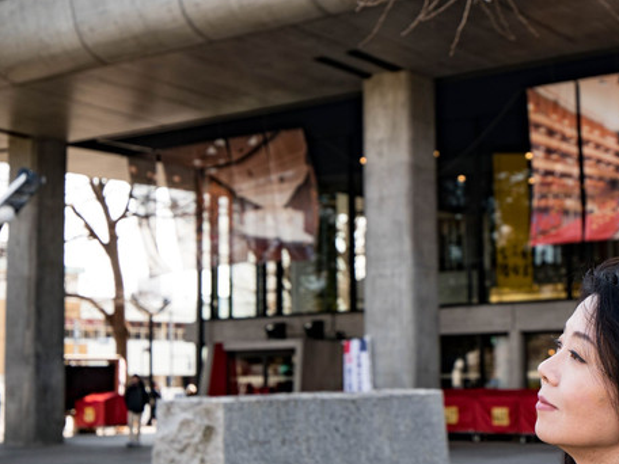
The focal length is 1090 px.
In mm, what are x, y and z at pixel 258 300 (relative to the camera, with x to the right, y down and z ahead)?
(-1578, 2153, 34536)

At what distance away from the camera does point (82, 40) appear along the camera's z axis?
2148 cm

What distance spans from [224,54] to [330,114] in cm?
969

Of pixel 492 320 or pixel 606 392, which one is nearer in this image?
pixel 606 392

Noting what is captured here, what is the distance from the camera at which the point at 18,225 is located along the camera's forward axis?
1156 inches

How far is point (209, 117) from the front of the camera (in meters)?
28.3

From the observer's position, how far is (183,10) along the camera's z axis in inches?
791

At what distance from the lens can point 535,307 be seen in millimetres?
28628

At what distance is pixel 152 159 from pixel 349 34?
554 inches

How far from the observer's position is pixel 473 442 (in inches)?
1084

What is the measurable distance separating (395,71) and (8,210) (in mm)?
10102

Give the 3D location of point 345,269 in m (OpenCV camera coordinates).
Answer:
(1.09, 1.11, 32.64)

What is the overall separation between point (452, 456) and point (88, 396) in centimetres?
1611

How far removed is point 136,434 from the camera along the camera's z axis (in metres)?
28.2

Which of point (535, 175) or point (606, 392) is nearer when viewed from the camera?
point (606, 392)

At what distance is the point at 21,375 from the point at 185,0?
42.2 ft

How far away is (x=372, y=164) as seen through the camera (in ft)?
79.5

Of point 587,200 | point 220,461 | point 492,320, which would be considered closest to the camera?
point 220,461

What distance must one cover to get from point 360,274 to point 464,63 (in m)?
10.5

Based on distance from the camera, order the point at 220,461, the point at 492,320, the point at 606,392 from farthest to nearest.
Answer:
the point at 492,320
the point at 220,461
the point at 606,392

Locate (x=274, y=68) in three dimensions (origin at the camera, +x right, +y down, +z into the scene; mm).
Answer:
(-723, -3485, 23442)

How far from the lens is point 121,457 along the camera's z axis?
76.9 feet

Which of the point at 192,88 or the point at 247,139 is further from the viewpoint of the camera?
the point at 247,139
